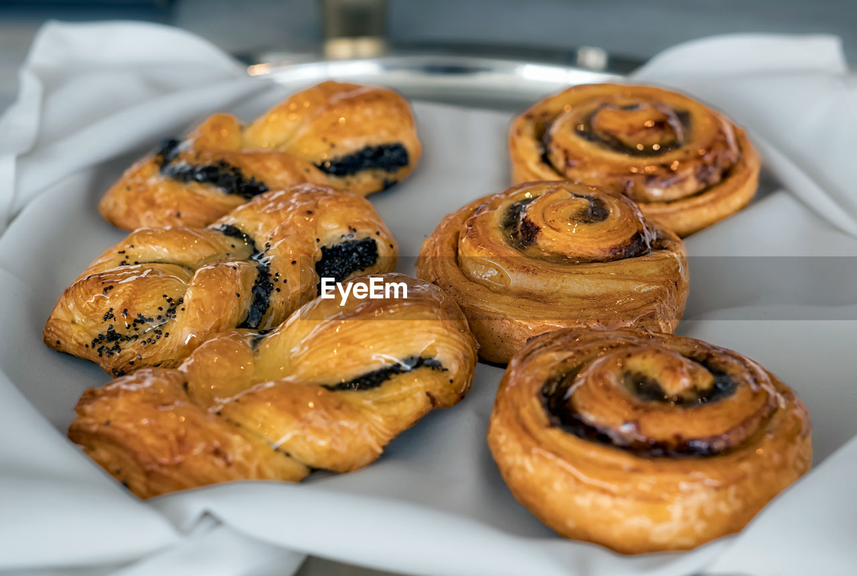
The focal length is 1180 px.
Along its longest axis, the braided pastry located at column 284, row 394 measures 115 millimeters.
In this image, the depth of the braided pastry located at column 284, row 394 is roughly 336 millimeters.
